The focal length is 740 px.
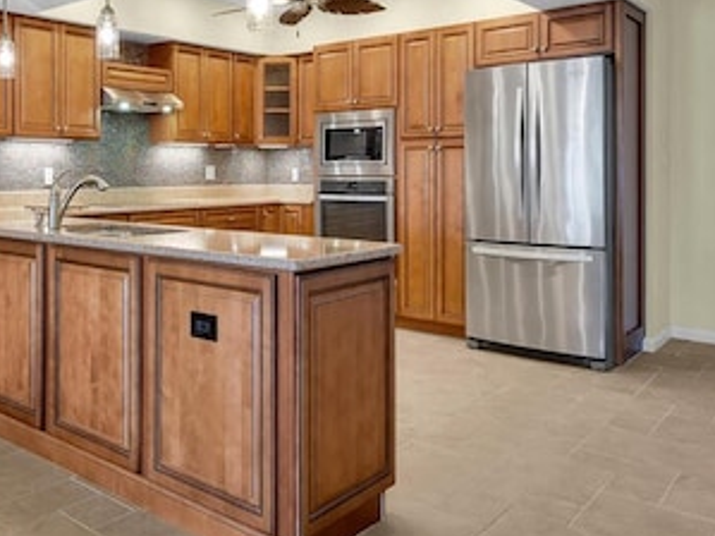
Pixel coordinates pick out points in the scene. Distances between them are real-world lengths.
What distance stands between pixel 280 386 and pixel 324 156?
3.94 metres

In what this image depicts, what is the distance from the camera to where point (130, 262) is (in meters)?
2.64

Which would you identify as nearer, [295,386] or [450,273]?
[295,386]

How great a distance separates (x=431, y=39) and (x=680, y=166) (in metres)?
1.99

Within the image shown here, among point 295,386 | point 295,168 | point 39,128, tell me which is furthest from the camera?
point 295,168

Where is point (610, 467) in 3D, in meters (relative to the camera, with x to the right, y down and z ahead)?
(0.99, 0.79, 3.47)

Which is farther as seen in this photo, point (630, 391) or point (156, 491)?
point (630, 391)

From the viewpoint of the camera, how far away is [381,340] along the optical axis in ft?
8.91

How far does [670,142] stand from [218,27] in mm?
3590

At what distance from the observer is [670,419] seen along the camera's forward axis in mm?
4129

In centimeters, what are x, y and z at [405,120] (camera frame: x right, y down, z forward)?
(34, -114, 571)

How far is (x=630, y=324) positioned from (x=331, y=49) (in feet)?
9.63

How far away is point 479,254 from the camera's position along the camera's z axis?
5258 mm

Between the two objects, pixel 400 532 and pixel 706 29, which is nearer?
pixel 400 532

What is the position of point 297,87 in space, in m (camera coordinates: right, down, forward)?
(-0.55, -1.65, 6.57)

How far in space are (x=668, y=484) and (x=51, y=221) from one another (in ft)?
9.17

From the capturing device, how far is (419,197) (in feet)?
18.7

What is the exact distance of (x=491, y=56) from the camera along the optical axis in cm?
527

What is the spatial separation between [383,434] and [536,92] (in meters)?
2.93

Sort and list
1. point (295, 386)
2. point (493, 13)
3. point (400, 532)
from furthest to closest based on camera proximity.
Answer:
point (493, 13) > point (400, 532) > point (295, 386)

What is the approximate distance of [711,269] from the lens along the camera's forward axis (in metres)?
5.88

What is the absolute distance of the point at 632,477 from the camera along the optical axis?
338cm

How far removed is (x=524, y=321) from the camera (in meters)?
5.15
